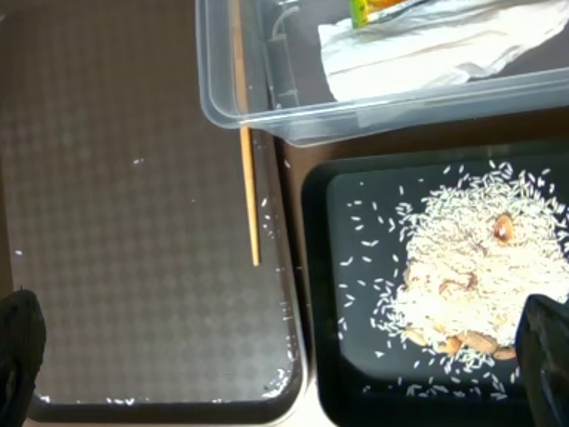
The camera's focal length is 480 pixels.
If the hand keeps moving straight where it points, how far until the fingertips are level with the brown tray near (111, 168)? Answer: Around 32 centimeters to go.
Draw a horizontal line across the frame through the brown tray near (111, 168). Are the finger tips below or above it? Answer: The finger tips appear below the brown tray near (111, 168) in the frame.
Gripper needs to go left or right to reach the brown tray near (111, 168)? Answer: Confirmed: left.
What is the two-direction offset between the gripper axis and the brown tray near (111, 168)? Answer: Go 15 centimeters to the left and 11 centimeters down.
